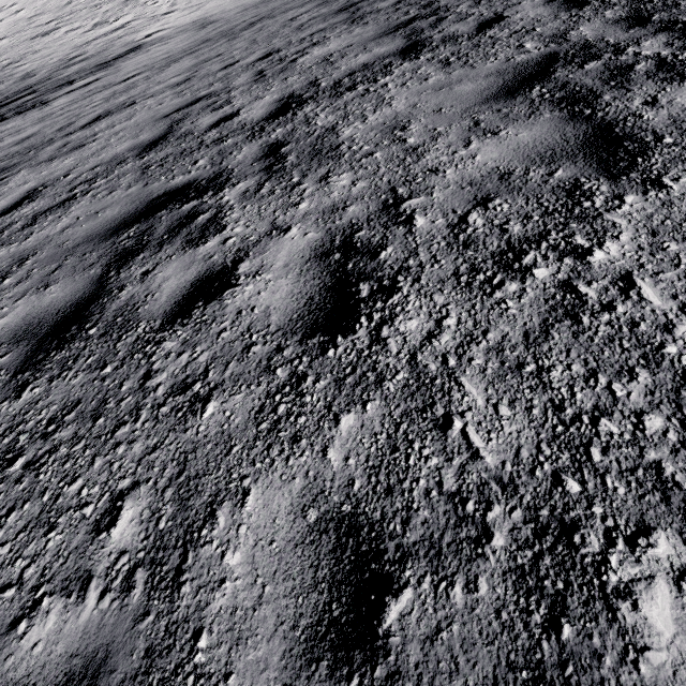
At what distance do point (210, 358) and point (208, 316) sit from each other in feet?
1.23

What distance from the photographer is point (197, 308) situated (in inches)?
91.0

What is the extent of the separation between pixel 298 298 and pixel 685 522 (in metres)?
1.89

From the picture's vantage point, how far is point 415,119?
3.43 metres

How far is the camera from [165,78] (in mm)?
8883

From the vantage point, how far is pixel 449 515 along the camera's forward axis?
121 centimetres

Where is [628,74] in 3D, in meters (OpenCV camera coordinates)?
(2.47, -2.32, 2.96)

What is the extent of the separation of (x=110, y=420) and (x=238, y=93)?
6.30m

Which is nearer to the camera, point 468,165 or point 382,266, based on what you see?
point 382,266

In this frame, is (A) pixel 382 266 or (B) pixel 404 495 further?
(A) pixel 382 266

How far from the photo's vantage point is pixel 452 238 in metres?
2.14

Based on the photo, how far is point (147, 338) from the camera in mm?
2238

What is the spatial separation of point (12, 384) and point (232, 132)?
4025mm

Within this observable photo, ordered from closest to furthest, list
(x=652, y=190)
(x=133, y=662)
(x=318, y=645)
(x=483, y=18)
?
(x=318, y=645) < (x=133, y=662) < (x=652, y=190) < (x=483, y=18)

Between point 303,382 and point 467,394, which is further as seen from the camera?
point 303,382

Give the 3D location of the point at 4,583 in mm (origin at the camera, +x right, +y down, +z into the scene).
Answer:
(-1404, 999, 1424)

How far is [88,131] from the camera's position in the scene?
23.2 feet

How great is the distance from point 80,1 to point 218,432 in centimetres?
3591

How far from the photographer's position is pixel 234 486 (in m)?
1.46

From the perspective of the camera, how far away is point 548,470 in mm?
1221

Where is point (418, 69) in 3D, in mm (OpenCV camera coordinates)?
(977, -3540, 4434)

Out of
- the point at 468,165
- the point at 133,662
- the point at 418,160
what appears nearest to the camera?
the point at 133,662

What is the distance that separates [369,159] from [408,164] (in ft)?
1.42
